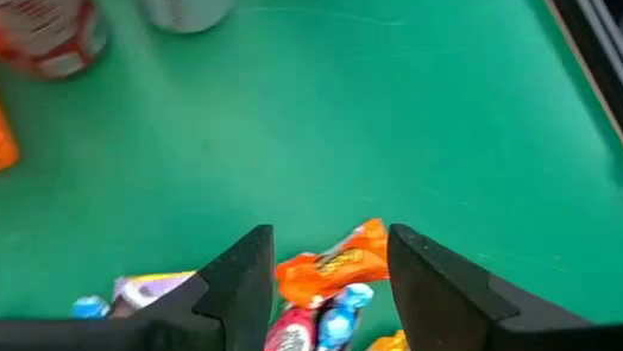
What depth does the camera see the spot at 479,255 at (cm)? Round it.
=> 28 cm
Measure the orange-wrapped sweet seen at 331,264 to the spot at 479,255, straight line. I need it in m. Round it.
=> 0.12 m
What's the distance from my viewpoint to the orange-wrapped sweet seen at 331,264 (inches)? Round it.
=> 9 in
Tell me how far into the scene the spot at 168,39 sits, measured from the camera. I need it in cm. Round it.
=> 25 cm
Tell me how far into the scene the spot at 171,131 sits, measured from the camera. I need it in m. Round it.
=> 0.24 m
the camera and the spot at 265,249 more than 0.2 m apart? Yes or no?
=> No
